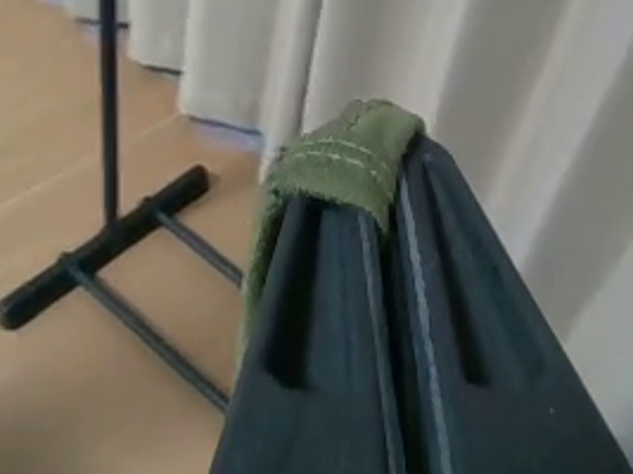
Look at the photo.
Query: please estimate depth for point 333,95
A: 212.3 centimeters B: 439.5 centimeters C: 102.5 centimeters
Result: C
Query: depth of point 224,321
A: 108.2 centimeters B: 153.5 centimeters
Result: A
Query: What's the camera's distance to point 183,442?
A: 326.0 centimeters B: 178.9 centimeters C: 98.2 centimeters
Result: C
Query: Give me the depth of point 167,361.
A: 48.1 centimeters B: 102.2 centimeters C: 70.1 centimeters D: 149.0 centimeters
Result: B
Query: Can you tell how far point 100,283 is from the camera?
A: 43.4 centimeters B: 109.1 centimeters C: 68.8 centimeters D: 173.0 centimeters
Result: B
